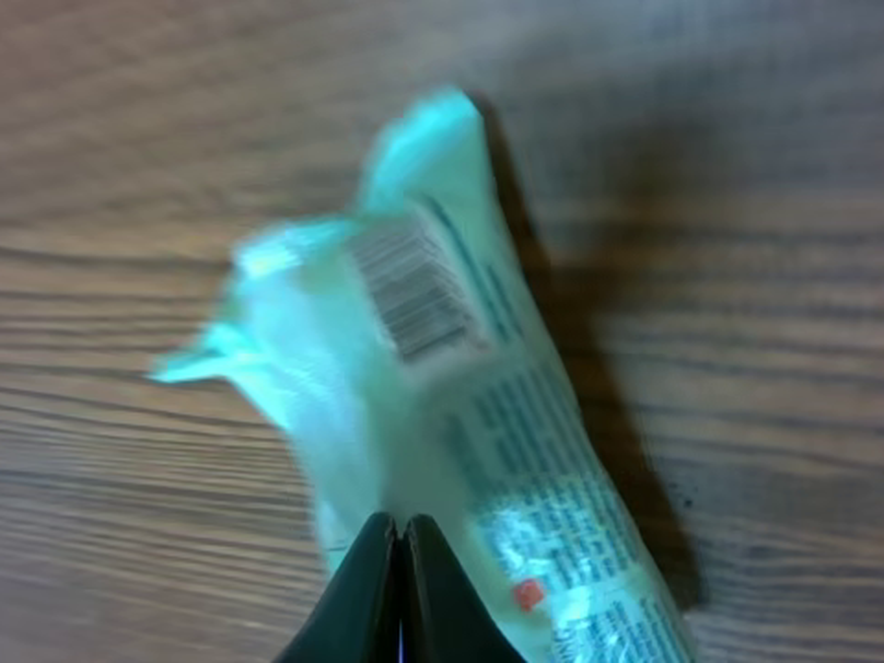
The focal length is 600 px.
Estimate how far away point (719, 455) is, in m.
0.121
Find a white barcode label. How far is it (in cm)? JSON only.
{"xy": [406, 267], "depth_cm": 11.5}
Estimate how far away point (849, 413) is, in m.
0.111
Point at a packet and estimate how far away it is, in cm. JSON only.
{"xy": [376, 337], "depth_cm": 12.0}
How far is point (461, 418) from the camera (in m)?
0.120
